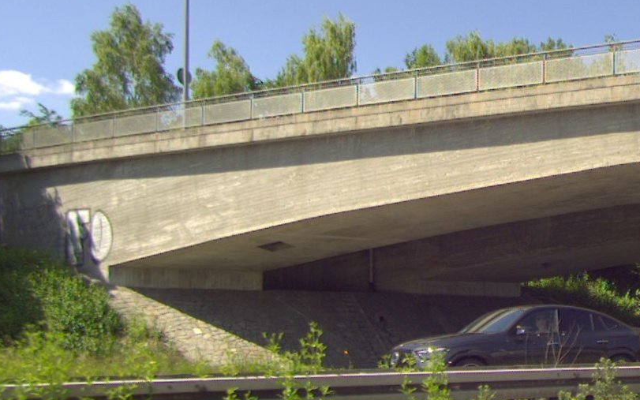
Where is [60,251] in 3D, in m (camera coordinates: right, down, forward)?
(-9.72, 2.04, 32.87)

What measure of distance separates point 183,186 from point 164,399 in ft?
76.6

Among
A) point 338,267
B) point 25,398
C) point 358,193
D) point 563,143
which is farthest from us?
point 338,267

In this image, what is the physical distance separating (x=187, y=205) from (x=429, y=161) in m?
9.62

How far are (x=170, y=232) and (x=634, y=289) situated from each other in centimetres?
2283

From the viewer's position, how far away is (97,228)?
31933 mm

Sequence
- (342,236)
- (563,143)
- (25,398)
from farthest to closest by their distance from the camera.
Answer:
1. (342,236)
2. (563,143)
3. (25,398)

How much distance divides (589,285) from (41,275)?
2496 centimetres

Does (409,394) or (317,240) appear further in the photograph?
(317,240)

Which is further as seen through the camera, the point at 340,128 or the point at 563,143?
the point at 340,128

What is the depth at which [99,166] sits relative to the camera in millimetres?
32259

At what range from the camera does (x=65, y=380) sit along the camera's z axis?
6.60 m

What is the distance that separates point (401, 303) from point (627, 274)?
16.5 m

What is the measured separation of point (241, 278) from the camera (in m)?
33.2

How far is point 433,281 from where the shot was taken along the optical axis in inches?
1406

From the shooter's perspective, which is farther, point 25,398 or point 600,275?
point 600,275

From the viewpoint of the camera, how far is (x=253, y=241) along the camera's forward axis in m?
30.3

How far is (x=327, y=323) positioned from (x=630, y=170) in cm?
1386

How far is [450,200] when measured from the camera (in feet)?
84.5

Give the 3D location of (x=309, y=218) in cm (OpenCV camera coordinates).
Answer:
(-29, 61, 2750)

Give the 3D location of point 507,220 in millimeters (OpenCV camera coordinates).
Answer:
(8018, 758, 33035)

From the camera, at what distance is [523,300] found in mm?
36066

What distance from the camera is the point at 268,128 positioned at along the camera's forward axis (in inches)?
1085
